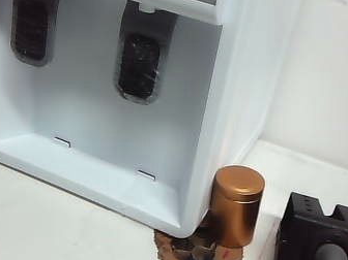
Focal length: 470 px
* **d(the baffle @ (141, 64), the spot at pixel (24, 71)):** 16.0 centimeters
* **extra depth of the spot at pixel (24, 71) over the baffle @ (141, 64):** 10.2 centimeters
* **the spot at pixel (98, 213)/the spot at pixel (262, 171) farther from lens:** the spot at pixel (262, 171)
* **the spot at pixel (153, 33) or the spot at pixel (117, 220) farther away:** the spot at pixel (117, 220)
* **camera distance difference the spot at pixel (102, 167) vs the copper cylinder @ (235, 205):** 7.2 centimeters
